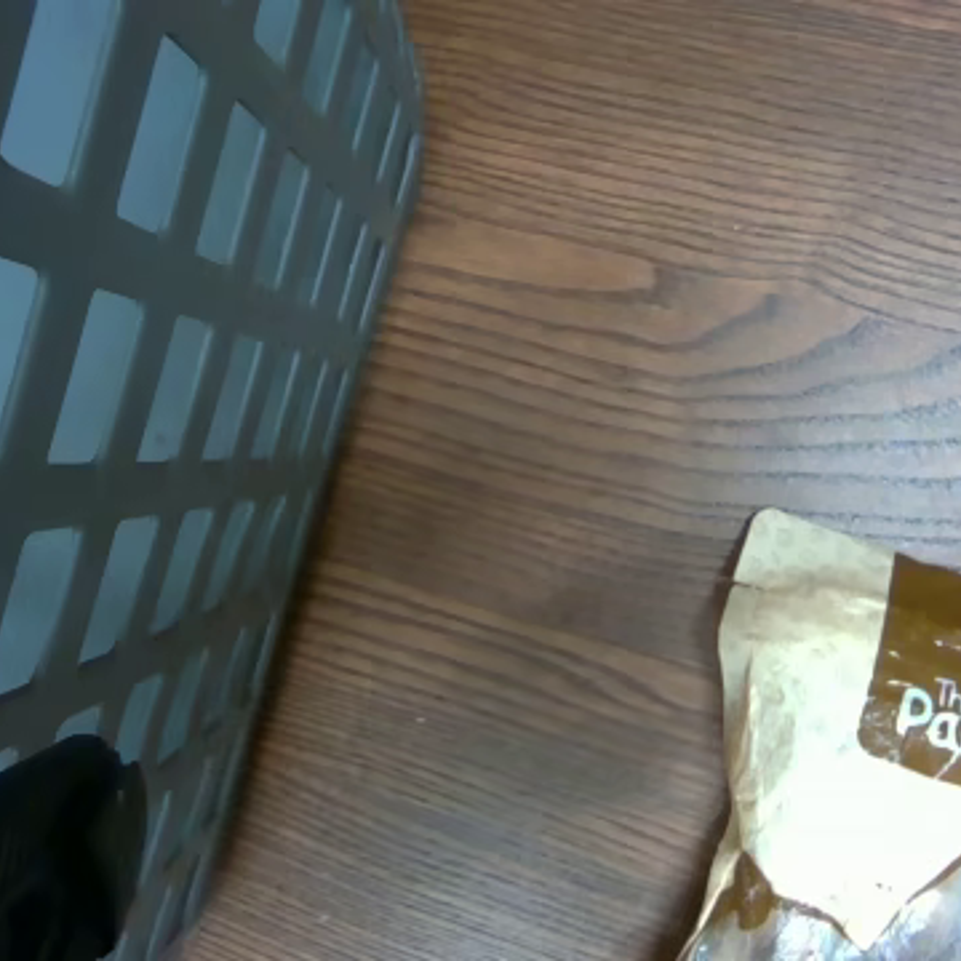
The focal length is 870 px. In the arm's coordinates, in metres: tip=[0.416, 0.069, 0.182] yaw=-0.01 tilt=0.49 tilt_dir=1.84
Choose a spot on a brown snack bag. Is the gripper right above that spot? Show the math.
Brown snack bag: pixel (906, 668)
Where the gripper would land: (624, 598)
Offset right in the image ≈ 0.080 m
Offset up in the image ≈ -0.014 m
Image right, in the arm's axes = (cos(yaw), sin(yaw)) = (cos(-0.01), sin(-0.01)) = (1.000, -0.010)
Image up, in the arm's axes = (-sin(yaw), cos(yaw)) = (0.010, 1.000)
Move = offset right * image right + offset up * image up = 0.080 * (1.000, -0.010) + (-0.014) * (0.010, 1.000) = (0.080, -0.015) m
Goal = tip + move = (0.416, 0.069) + (0.080, -0.015) = (0.496, 0.054) m
Distance to move = sqrt(0.080^2 + (-0.015)^2) = 0.081 m
Lined up (within 0.02 m)? 0.081 >= 0.02, so no
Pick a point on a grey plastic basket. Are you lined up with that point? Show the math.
Grey plastic basket: pixel (52, 204)
Where the gripper would land: (624, 598)
Offset right in the image ≈ -0.073 m
Offset up in the image ≈ 0.072 m
Image right, in the arm's axes = (cos(yaw), sin(yaw)) = (cos(-0.01), sin(-0.01)) = (1.000, -0.010)
Image up, in the arm's axes = (-sin(yaw), cos(yaw)) = (0.010, 1.000)
Move = offset right * image right + offset up * image up = -0.073 * (1.000, -0.010) + 0.072 * (0.010, 1.000) = (-0.072, 0.073) m
Goal = tip + move = (0.416, 0.069) + (-0.072, 0.073) = (0.344, 0.142) m
Distance to move = sqrt((-0.072)^2 + 0.073^2) = 0.103 m
Lined up (within 0.02 m)? 0.103 >= 0.02, so no
